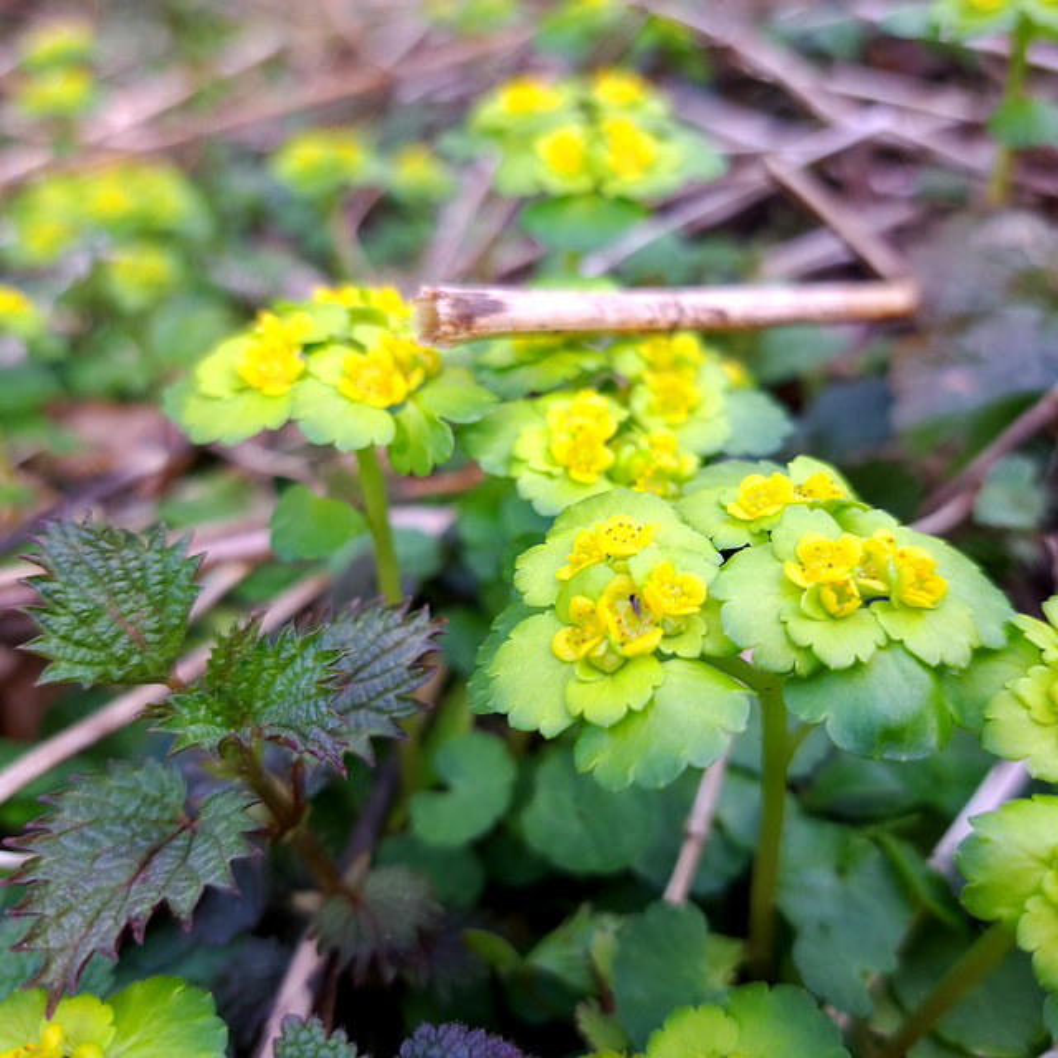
Operator: What's the z-distance of the serrated nettle leaf at [262, 695] from the camera? Use cm. Number only.
Robot: 14.9
Operator: Given the leaf rosette at [334, 382] and the pale wooden stick at [652, 309], return the one farther from the camera.
Robot: pale wooden stick
Operator: Would you mind estimating how wide the pale wooden stick at [652, 309] is? Use cm. Number only.
Robot: 0.6
Operator: At what distance from the camera does the flower stem at [769, 829] appear? Use cm. Number only.
Robot: 15.9
Operator: How long does the leaf rosette at [334, 382] measure from end to end? Use cm. Number only.
Robot: 3.9
